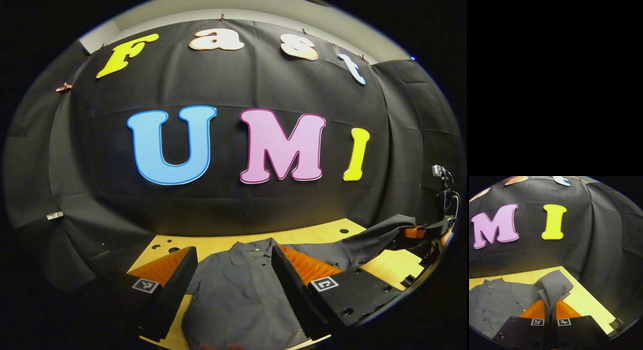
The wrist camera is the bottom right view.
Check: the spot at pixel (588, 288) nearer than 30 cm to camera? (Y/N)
N.
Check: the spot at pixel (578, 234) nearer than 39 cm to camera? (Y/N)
N.
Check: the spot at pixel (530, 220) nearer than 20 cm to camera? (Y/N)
N.
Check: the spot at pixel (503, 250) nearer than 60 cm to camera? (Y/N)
Y.
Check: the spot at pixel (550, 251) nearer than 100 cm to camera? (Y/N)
Y.
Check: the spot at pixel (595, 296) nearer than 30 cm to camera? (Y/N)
N.
